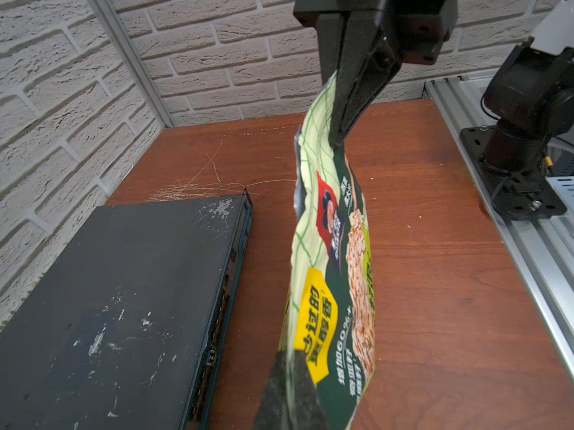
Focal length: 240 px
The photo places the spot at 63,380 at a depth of 25.8 centimeters.
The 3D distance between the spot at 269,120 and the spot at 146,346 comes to 52.5 centimeters.
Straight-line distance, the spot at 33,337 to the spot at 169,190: 30.1 centimeters.
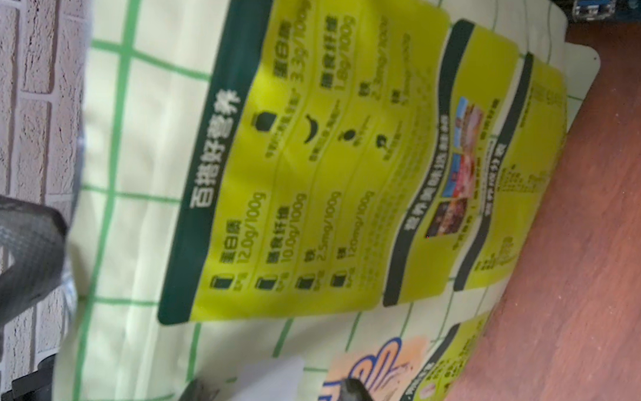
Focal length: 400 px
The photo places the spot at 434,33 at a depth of 10.0 centimeters.
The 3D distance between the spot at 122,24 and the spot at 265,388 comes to 8.6 centimeters.
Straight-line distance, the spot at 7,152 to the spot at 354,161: 63.6 centimeters.
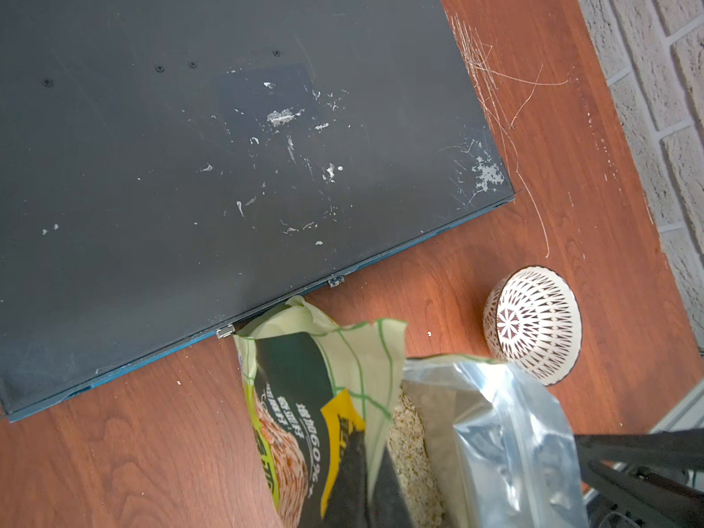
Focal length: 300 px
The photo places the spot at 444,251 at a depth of 33.6 centimeters.
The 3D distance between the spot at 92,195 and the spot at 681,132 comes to 74.2 centimeters.
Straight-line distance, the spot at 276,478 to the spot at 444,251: 26.4 centimeters.
